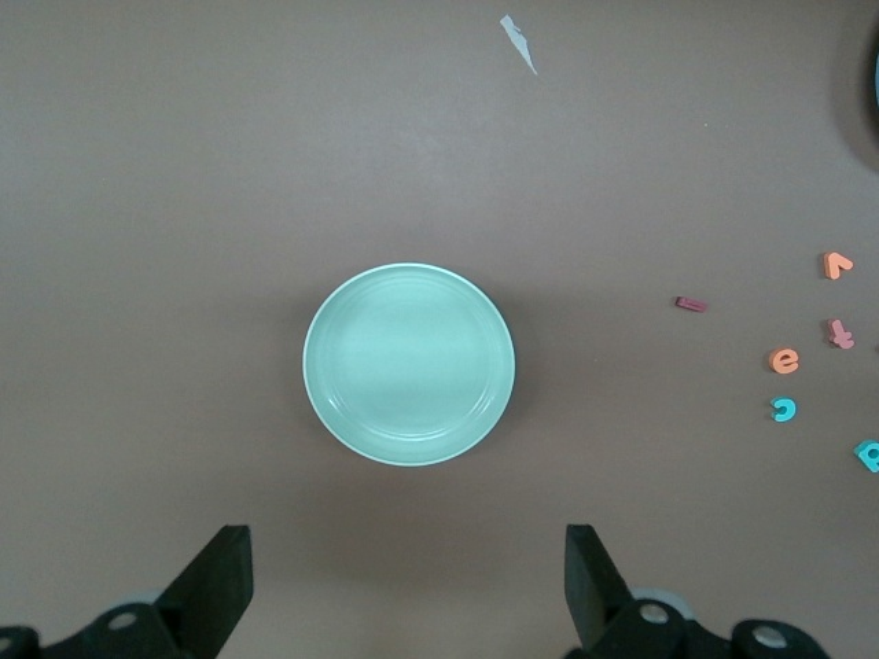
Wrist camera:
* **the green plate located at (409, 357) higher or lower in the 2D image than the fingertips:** Higher.
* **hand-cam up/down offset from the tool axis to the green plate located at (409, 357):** 1 centimeter up.
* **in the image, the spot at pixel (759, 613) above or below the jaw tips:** Below.
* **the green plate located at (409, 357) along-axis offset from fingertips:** 35 centimeters.
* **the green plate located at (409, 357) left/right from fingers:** 2 centimeters to the left.
